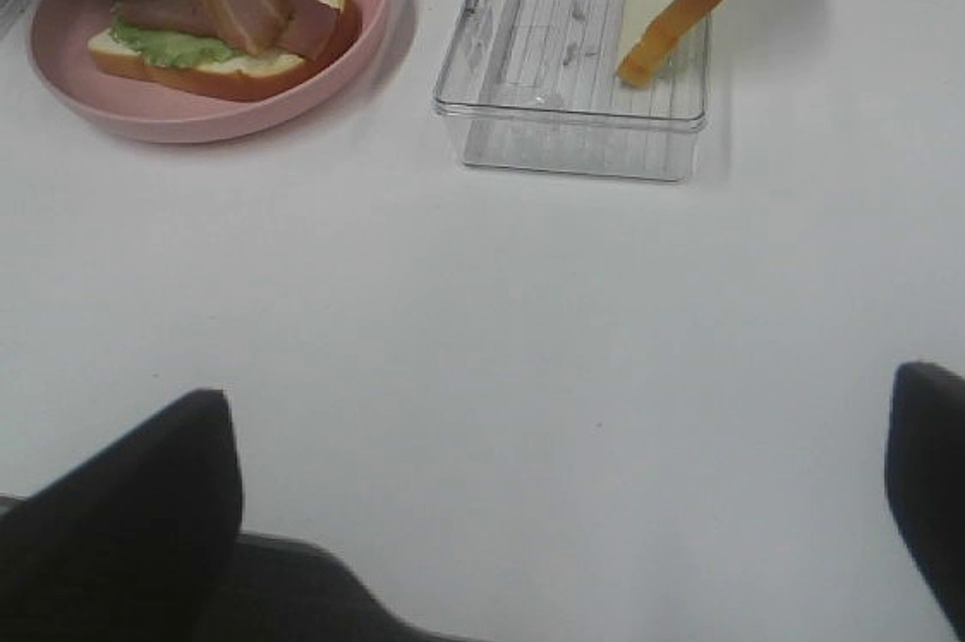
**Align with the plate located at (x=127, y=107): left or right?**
left

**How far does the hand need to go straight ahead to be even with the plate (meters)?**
0.374

